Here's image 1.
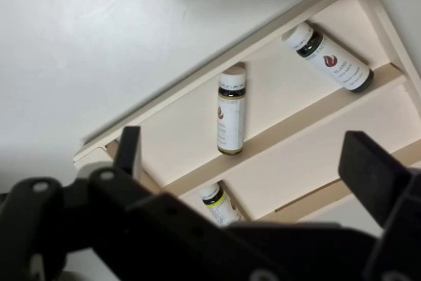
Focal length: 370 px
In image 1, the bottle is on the right.
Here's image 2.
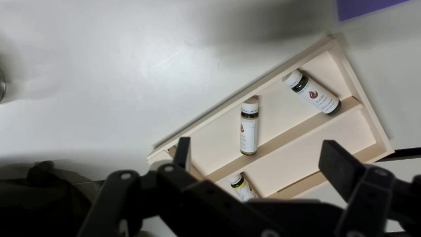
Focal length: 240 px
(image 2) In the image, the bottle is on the right.
